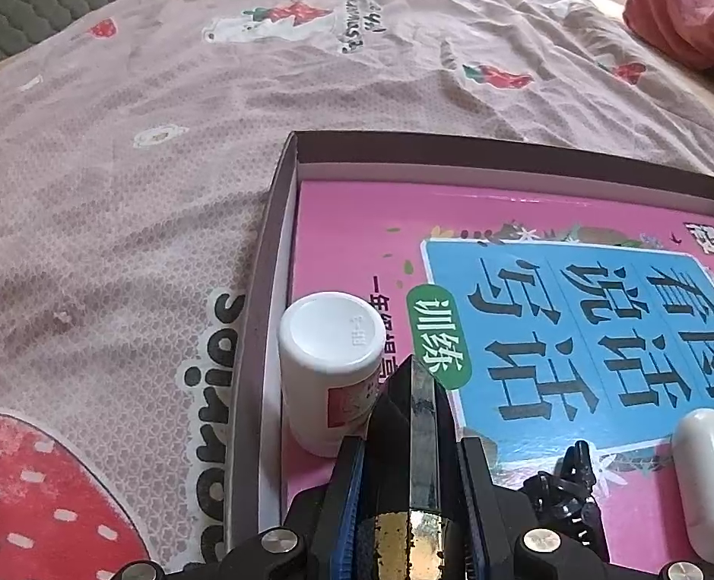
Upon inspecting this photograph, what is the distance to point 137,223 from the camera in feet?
0.690

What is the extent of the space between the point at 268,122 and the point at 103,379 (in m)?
0.209

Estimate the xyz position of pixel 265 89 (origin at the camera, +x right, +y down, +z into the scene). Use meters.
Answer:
(-0.075, -0.159, 0.344)

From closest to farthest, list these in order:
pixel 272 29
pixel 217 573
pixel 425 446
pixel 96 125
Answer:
pixel 217 573, pixel 425 446, pixel 96 125, pixel 272 29

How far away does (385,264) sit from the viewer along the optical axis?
8.00 inches

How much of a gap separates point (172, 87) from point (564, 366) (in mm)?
351

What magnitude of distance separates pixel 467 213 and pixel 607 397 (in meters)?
0.118

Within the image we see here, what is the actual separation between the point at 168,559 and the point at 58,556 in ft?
0.122

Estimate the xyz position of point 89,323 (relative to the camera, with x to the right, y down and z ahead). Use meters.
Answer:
(-0.111, 0.011, 0.171)

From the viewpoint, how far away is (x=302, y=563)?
0.249ft

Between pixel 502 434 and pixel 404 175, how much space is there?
151mm

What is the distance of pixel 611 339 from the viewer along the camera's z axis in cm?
17.6

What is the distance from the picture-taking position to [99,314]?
174 mm

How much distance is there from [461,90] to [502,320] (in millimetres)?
243

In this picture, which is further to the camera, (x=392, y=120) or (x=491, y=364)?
(x=392, y=120)

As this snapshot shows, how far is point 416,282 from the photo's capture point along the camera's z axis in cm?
19.6

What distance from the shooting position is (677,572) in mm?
55

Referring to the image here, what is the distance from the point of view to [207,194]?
0.233m

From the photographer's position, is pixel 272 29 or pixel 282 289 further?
pixel 272 29

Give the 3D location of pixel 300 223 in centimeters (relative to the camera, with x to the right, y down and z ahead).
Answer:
(-2.7, -3.1, 21.9)

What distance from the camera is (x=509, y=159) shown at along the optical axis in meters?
0.244

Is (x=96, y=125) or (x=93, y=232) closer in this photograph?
(x=93, y=232)

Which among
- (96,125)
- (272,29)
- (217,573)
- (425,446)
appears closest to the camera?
(217,573)
